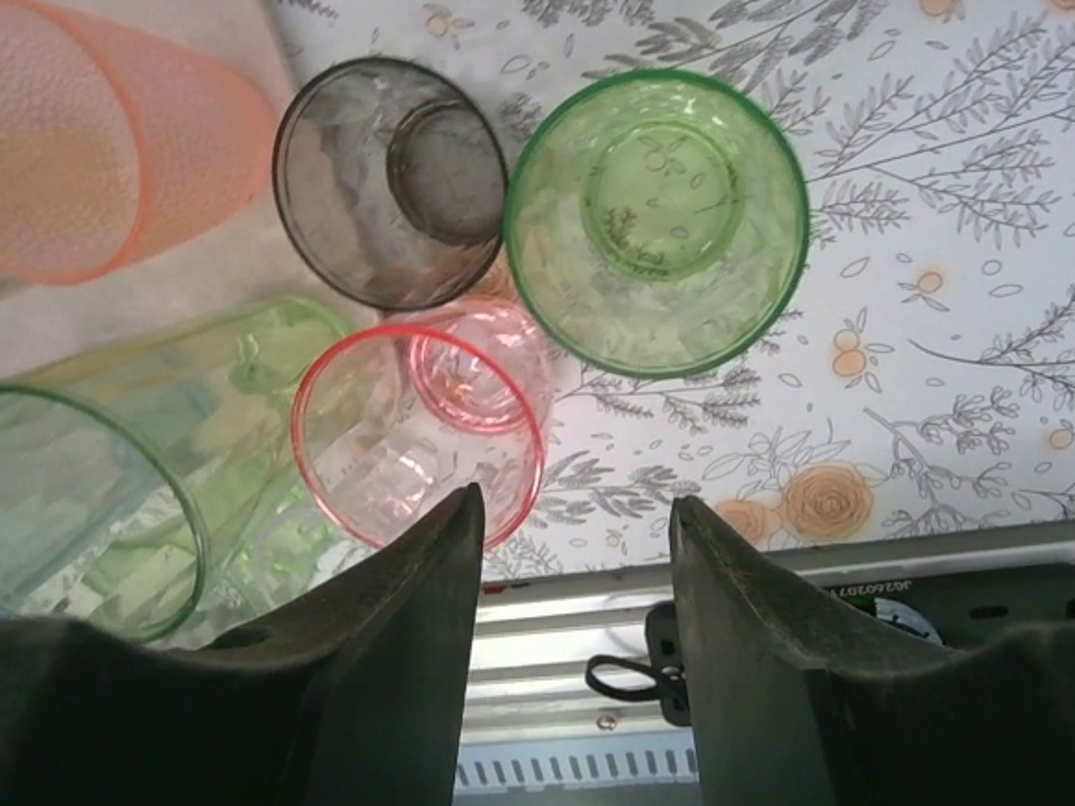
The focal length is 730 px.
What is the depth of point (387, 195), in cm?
28.8
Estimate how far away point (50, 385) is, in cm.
18.3
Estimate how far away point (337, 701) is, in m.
0.062
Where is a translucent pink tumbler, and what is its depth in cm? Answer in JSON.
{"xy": [430, 403], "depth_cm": 32.5}
